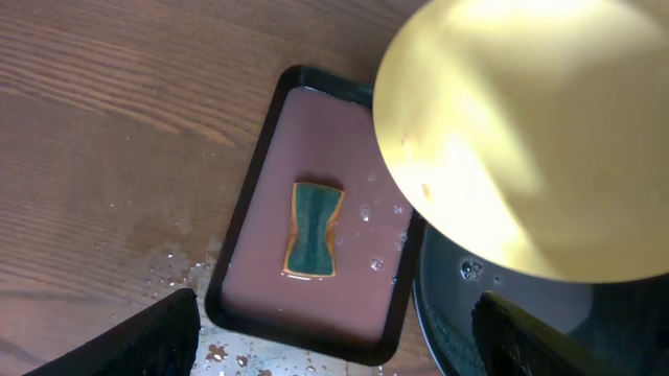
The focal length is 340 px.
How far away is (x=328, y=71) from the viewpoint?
364mm

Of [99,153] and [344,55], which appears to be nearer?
[99,153]

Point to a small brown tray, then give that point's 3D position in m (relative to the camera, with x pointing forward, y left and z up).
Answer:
(261, 260), at (0.350, 0.078, -0.074)

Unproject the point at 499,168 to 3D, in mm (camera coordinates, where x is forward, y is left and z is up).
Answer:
(201, -96, 12)

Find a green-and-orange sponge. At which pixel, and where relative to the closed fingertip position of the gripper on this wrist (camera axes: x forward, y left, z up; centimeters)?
(313, 230), offset (24.9, 2.4, -0.8)

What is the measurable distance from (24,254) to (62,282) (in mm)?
45

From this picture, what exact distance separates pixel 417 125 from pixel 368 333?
24.1cm

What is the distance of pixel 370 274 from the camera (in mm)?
363

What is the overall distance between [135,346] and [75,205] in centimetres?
35.0

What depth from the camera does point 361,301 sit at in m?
0.357

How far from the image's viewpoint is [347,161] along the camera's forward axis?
379mm

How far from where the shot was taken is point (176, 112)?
0.364m

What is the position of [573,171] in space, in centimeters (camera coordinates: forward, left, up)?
(18.8, -13.2, 0.9)

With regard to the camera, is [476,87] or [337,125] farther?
[337,125]

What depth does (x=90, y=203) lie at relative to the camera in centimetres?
33.8

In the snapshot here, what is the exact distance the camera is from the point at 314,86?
14.94 inches

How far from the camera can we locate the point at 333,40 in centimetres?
40.3

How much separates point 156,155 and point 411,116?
27.9cm

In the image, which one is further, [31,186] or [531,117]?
[31,186]
